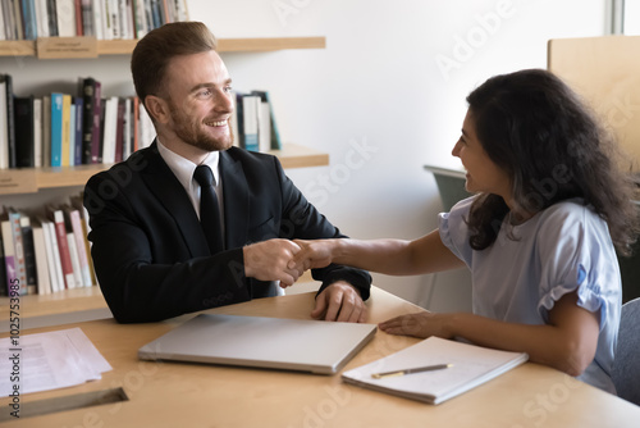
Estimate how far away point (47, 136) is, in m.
2.750
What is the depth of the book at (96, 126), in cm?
279.9
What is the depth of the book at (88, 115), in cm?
278.7
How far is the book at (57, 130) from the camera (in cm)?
274.4
